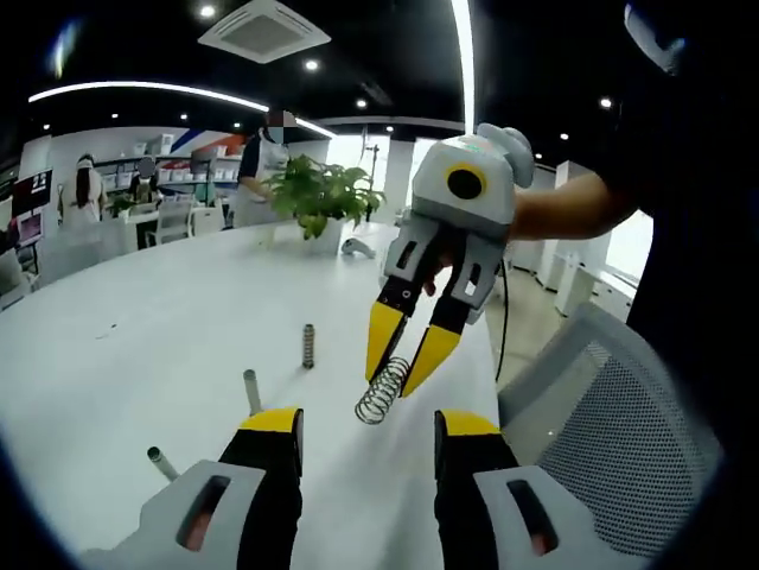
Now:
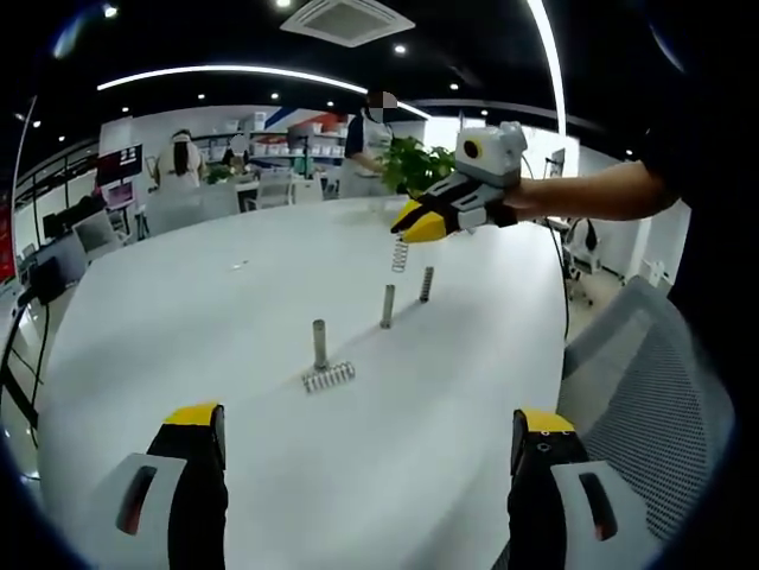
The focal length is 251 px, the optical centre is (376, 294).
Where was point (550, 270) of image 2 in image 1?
hidden
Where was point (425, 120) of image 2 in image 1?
[329, 139]
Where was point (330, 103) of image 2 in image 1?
[236, 125]
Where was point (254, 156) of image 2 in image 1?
[159, 182]
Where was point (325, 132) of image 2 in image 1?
[229, 155]
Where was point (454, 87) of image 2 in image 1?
[361, 104]
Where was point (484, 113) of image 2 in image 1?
[389, 129]
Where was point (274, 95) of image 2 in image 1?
[183, 116]
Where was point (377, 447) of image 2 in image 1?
out of view
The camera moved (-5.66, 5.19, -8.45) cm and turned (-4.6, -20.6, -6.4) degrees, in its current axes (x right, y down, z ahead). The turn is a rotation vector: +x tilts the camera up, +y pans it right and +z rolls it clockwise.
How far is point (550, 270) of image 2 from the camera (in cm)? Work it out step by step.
Match in image 1: hidden, so can't triangulate
Depth ≈ 61.4 cm
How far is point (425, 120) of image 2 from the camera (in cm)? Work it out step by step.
Match in image 1: (329, 139)
Lens distortion: too large to triangulate
Depth ≈ 474.9 cm
